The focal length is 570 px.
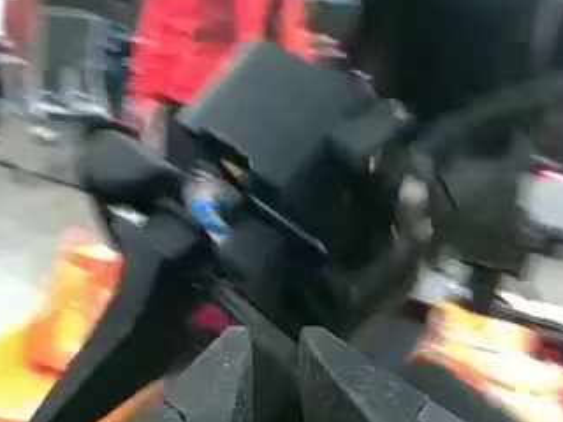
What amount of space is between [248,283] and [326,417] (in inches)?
3.73

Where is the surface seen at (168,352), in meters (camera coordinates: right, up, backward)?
(-0.041, -0.051, -0.200)

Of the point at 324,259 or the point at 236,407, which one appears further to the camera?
the point at 324,259

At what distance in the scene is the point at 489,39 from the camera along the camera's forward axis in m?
0.170

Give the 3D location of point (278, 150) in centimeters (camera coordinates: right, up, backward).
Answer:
(-0.1, 1.6, -15.5)

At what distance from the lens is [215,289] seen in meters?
0.189

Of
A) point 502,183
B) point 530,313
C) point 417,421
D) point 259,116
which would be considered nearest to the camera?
point 417,421

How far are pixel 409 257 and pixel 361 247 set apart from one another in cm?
2.9

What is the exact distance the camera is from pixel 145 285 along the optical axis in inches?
7.10

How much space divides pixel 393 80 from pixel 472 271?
0.617 meters

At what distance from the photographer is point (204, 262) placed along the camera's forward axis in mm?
192

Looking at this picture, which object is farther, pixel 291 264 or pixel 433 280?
pixel 433 280

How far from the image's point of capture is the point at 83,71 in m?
3.987

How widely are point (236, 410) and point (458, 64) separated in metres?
0.136

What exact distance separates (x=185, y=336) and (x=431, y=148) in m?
0.107

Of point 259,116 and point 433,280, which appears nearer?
point 259,116

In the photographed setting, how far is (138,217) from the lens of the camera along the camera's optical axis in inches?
7.89

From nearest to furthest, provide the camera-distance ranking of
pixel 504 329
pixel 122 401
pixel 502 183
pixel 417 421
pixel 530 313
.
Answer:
pixel 417 421 < pixel 122 401 < pixel 502 183 < pixel 504 329 < pixel 530 313

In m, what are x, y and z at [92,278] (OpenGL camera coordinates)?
(-0.168, -0.060, -0.487)

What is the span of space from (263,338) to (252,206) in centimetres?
3.9

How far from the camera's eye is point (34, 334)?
50.1cm

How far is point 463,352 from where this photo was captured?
57.0cm

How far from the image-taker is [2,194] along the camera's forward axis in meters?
3.485
